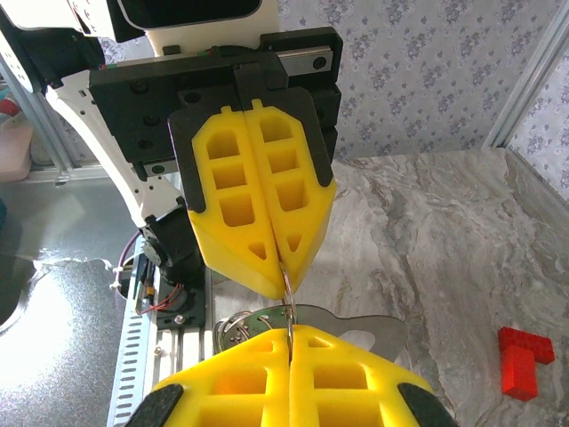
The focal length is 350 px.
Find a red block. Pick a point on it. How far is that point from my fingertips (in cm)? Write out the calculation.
Where the fingertips would meet: at (289, 345), depth ≈ 9.3 cm
Red block: at (520, 360), depth ≈ 46.0 cm
Forward = object depth - fingertip depth = 46.0 - 9.3 = 36.7 cm
Right of the fingertips ≈ 31.3 cm
Down from the fingertips ≈ 16.1 cm
Distance = sqrt(forward^2 + right^2 + down^2) = sqrt(36.7^2 + 31.3^2 + 16.1^2) = 50.9 cm
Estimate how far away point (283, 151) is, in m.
0.121
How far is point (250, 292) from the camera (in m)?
0.551
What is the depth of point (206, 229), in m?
0.110
